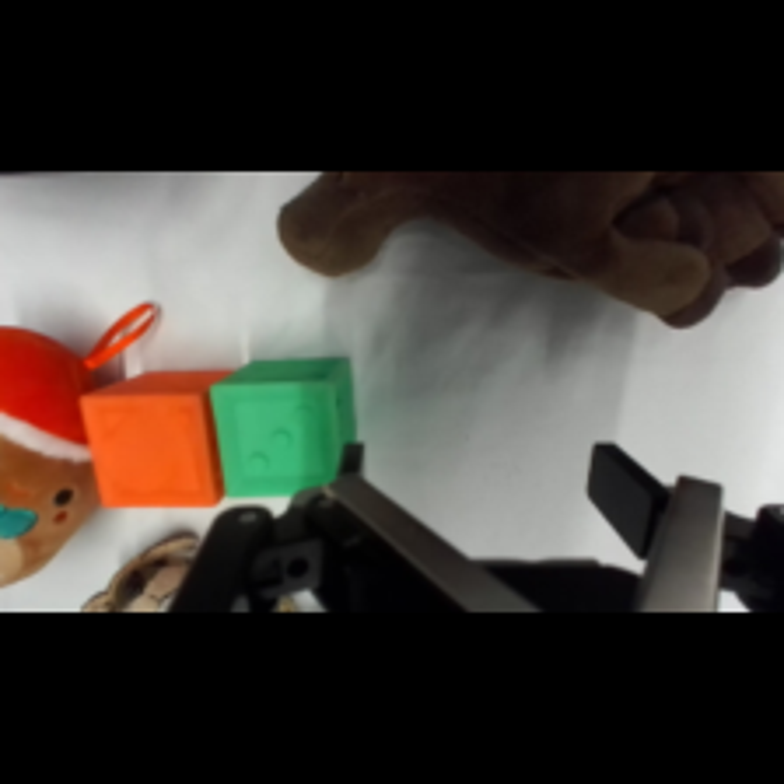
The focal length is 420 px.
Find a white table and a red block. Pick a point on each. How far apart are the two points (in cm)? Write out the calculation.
White table: pixel (491, 369), depth: about 22.5 cm
Red block: pixel (152, 442), depth: about 18.6 cm
Offset in the image plane: about 16.2 cm
Depth offset = 22.5 - 18.6 = 3.9 cm
Straight-line distance = sqrt(offset in the image plane^2 + depth offset^2) = sqrt(16.2^2 + 3.9^2) = 16.7 cm
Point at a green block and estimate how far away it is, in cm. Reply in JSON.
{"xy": [285, 425], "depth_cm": 18.6}
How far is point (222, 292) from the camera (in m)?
0.217
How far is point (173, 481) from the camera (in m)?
0.191
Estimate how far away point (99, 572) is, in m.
0.262
